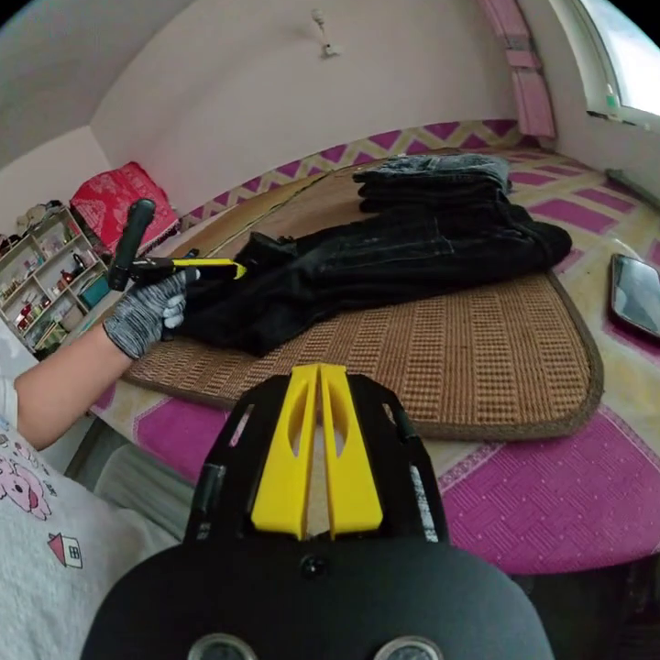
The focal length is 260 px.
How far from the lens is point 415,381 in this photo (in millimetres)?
291

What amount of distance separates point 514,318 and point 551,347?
0.068m

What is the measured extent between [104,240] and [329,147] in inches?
104.73

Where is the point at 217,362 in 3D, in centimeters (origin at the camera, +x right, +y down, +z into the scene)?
(-20.6, 5.6, 45.2)

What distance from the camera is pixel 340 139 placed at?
6.704 ft

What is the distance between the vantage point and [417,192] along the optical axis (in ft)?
2.022

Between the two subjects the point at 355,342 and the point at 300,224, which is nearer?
the point at 355,342

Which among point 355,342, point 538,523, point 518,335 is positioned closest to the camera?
point 538,523

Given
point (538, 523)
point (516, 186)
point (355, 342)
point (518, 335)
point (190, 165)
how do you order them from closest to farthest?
point (538, 523) → point (518, 335) → point (355, 342) → point (516, 186) → point (190, 165)

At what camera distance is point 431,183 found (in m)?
0.572

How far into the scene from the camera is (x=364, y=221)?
2.039 feet

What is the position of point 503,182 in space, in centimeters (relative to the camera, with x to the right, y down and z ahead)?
(40.1, -35.7, 49.0)

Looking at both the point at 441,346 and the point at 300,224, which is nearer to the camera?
the point at 441,346

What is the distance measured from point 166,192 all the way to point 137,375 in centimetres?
346.6

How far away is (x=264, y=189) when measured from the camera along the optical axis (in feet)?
8.408

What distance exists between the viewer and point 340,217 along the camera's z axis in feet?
2.813

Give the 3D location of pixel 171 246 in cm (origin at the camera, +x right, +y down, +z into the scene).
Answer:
(-160.5, -90.8, 236.7)

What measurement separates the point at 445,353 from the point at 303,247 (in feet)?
1.536

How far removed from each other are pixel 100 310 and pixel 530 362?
275.0 cm

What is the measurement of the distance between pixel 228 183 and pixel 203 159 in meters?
0.442

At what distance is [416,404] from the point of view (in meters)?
0.267

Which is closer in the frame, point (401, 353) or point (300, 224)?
point (401, 353)

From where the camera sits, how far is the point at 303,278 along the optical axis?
46.4cm
